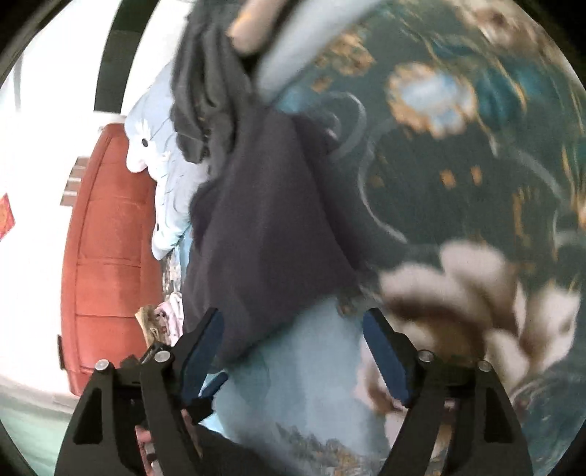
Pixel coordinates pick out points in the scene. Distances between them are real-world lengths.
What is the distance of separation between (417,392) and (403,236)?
11.4 centimetres

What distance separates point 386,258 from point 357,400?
0.125 meters

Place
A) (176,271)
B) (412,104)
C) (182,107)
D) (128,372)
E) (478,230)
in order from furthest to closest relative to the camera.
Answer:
(176,271) > (182,107) > (412,104) > (478,230) > (128,372)

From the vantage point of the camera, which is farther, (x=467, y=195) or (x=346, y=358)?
(x=346, y=358)

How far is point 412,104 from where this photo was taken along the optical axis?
5.35 inches

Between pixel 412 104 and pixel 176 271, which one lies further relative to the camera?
pixel 176 271

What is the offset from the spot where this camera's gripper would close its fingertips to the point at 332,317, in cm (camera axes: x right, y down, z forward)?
(3.4, 2.2, 6.3)

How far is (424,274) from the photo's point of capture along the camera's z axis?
0.132 meters

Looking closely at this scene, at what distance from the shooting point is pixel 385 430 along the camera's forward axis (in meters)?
0.132

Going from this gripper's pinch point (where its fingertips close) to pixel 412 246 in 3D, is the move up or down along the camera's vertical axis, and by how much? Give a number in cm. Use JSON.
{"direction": "up", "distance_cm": 4.0}

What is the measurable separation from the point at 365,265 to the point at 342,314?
4.7 cm

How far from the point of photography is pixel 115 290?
0.868 metres

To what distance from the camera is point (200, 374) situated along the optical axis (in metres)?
0.079

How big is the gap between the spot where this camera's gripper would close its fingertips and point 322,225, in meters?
0.084

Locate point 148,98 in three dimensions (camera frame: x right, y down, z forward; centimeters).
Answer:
(-65.7, -70.3, 69.7)

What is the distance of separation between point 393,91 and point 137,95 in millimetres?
1826

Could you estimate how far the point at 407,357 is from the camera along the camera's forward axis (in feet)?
0.236

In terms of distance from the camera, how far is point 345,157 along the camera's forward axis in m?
0.192

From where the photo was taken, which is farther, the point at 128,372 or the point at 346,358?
the point at 346,358

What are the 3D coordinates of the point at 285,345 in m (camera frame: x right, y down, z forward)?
(-0.007, 0.105, 0.239)

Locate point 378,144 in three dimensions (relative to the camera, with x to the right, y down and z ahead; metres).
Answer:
(0.072, -0.090, 0.164)

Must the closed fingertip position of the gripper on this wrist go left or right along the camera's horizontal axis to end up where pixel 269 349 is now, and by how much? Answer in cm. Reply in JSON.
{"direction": "left", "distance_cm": 3.0}

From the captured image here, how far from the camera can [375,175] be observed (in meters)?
0.167

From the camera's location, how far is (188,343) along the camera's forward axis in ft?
0.265

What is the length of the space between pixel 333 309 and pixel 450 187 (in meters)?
0.138

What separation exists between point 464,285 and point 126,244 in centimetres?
130.1

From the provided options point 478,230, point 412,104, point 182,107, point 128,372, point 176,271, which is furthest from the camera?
point 176,271
